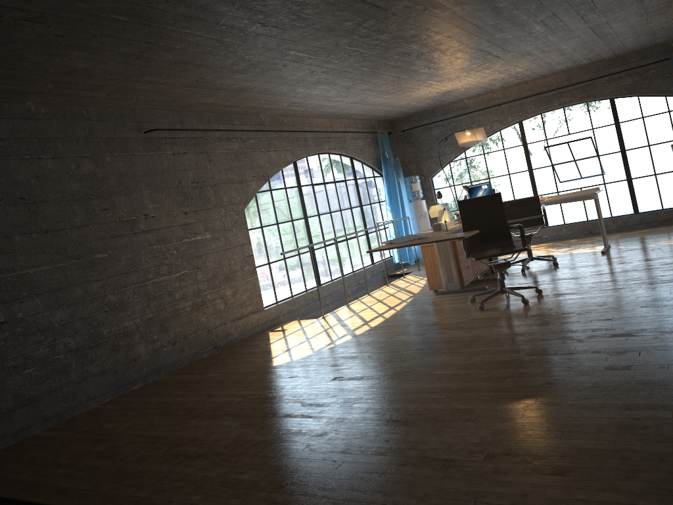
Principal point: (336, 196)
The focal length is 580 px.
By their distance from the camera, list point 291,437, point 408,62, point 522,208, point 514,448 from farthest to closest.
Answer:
point 522,208, point 408,62, point 291,437, point 514,448

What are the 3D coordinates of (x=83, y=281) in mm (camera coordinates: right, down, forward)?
(-2098, 705, 4817)

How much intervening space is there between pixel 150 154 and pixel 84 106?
0.77m

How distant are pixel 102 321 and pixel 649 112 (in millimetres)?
19223

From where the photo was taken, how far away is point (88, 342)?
4.75 metres

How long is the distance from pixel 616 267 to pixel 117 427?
489 cm

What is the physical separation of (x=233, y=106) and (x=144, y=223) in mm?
1724

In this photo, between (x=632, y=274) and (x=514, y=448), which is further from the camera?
(x=632, y=274)

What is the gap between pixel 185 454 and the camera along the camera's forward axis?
3240 millimetres

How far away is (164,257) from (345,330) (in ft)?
6.17

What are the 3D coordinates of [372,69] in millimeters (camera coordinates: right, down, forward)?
(371, -1311, 6003)

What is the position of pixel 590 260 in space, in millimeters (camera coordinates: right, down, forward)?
(2934, 746, 6700)

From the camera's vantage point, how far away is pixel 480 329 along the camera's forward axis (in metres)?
4.65

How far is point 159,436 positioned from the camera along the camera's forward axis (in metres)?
3.63

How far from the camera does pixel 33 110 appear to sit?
186 inches

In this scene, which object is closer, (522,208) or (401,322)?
(401,322)

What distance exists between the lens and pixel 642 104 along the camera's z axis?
766 inches

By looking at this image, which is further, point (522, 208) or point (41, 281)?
point (522, 208)

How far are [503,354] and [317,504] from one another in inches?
75.7

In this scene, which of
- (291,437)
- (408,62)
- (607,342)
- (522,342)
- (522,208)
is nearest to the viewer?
(291,437)

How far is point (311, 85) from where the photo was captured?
6.18 m

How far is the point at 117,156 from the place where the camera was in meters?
5.32

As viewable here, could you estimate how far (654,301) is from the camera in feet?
14.5
